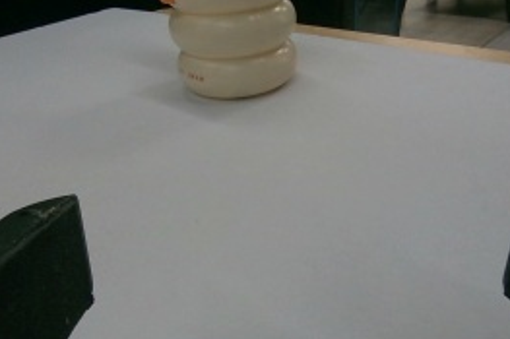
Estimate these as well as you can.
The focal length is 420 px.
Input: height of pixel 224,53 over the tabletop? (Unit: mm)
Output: 38
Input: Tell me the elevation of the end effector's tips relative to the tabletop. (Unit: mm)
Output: 60
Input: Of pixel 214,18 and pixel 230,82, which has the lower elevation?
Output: pixel 230,82
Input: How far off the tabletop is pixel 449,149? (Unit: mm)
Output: 0
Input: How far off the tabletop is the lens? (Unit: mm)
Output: 135
